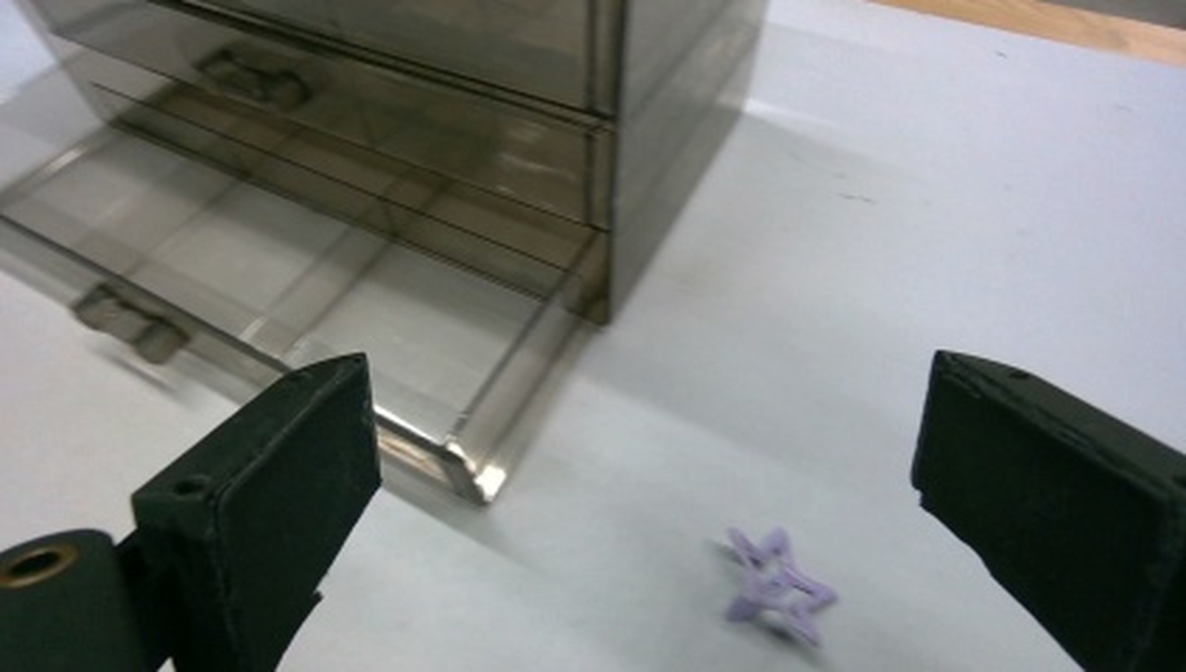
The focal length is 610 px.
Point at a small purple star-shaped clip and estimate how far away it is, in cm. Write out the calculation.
Location: (779, 592)
Edges: (781, 530), (781, 625)
Size in pixels = 625 - 530 = 95 px
Real size ≈ 2.2 cm
Depth = focal length * real size / size in pixels = 610 * 2.2 / 95 = 14.1 cm
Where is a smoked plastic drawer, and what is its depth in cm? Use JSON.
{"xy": [227, 273], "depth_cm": 20.3}
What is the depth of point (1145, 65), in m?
0.282
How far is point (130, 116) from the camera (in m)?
0.237
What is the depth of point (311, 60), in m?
0.165
